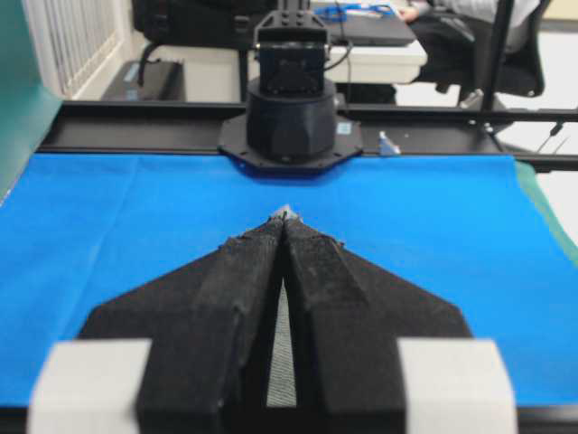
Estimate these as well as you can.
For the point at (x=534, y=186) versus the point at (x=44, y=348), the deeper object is the point at (x=534, y=186).
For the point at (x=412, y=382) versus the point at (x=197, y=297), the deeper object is the point at (x=197, y=297).
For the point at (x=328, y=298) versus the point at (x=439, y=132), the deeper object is the point at (x=439, y=132).
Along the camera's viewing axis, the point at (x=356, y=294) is 0.10m out.
